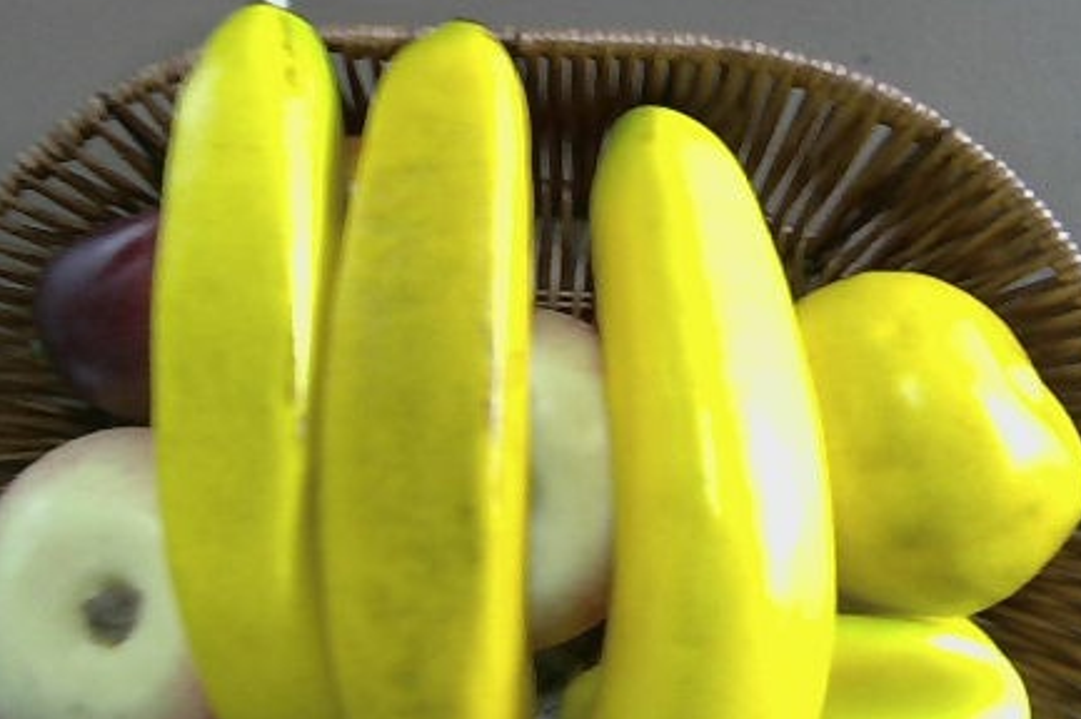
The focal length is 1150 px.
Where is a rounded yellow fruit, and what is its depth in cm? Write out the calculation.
Location: (937, 443)
Opposite edges: (926, 274), (979, 612)
Span in the image = sqrt((979 - 926)^2 + (612 - 274)^2) = 342 px
True span: about 7.3 cm
Distance = focal length * true span / span in the image = 1150 * 7.3 / 342 = 24.5 cm
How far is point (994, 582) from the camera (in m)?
0.241
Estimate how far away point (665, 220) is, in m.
0.249
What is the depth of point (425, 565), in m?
0.216
